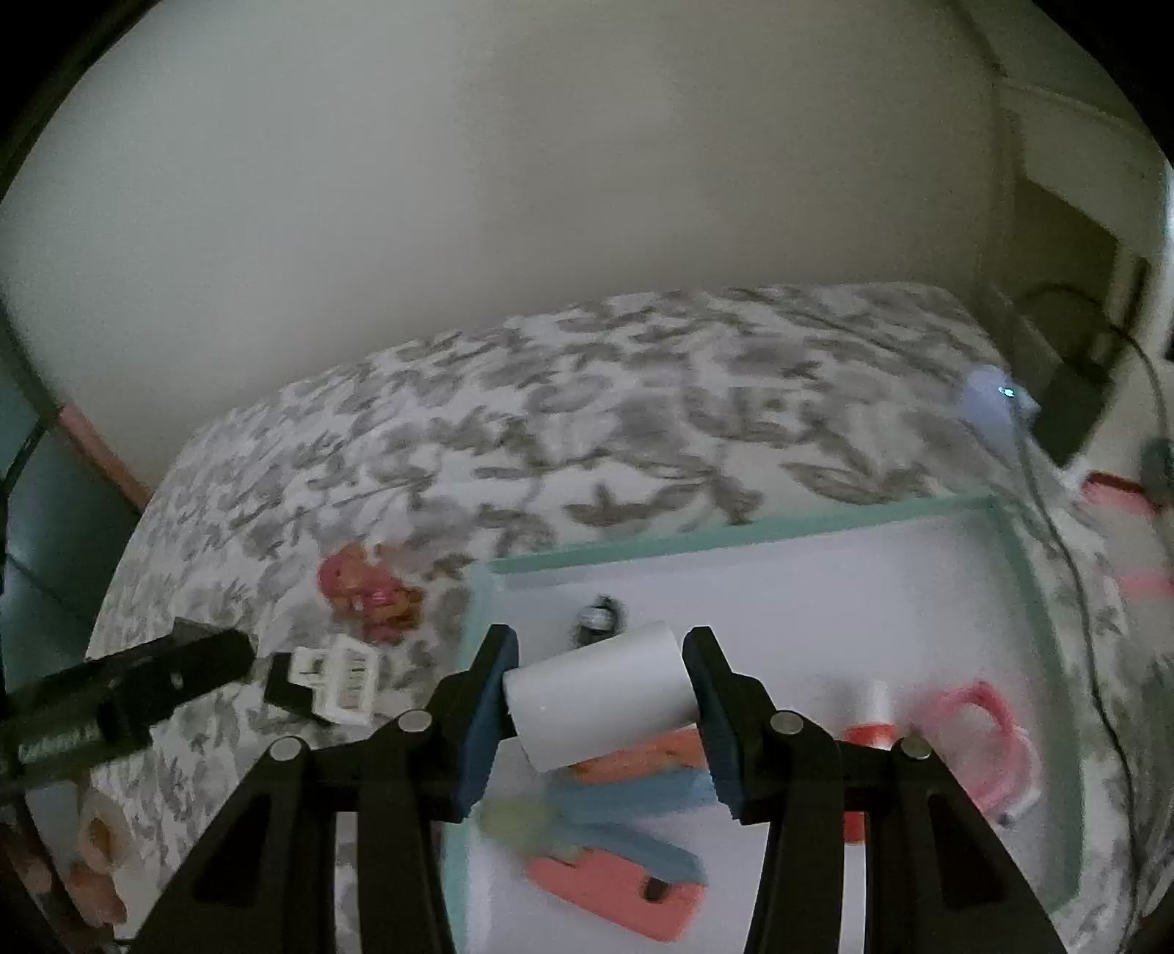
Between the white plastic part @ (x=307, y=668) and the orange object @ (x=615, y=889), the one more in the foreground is the orange object.
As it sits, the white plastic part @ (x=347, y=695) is 3.7 cm tall.
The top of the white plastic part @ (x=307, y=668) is 4.4 cm above the work surface.
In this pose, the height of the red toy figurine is 3.4 cm.
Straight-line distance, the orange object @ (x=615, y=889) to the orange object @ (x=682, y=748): 6.7 cm.
